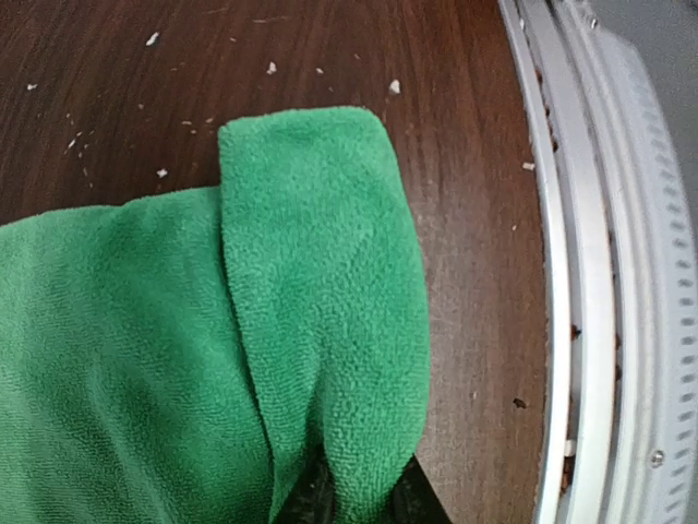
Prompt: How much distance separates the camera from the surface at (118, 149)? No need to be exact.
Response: About 0.12 m.

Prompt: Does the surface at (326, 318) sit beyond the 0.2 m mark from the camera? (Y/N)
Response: N.

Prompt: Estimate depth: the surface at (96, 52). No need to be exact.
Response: About 0.12 m.

